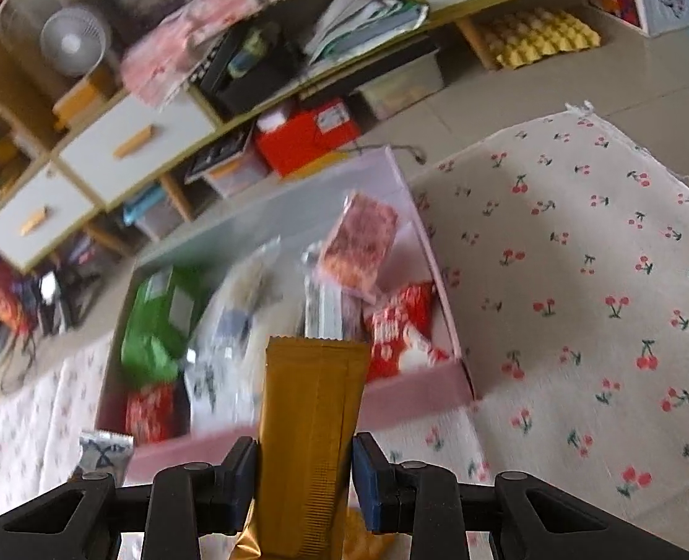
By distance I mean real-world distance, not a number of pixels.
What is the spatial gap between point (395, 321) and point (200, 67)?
2.840 ft

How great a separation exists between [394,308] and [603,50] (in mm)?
1081

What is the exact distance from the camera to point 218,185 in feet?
3.761

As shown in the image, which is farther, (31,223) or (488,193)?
(31,223)

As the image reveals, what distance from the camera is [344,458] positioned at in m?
0.113

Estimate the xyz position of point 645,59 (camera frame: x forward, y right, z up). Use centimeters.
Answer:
(83.5, 71.6, 54.4)

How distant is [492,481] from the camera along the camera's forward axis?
20.1 cm

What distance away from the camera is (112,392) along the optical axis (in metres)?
0.306

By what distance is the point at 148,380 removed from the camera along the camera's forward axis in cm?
31.3

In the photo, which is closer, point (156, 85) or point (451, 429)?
point (451, 429)

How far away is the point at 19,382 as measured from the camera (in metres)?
1.167

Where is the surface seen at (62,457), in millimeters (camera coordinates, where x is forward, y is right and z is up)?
(347, -261, -159)

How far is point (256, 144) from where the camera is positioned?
109.0 centimetres

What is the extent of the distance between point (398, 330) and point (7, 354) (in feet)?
5.513

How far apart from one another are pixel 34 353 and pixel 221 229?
1240 mm

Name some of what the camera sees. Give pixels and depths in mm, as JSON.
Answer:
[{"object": "gold bar wrapper", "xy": [308, 446], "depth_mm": 111}]

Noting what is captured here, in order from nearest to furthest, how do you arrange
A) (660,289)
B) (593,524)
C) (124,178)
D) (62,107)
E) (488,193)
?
1. (593,524)
2. (660,289)
3. (488,193)
4. (62,107)
5. (124,178)

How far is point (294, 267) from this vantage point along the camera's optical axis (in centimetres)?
35.9
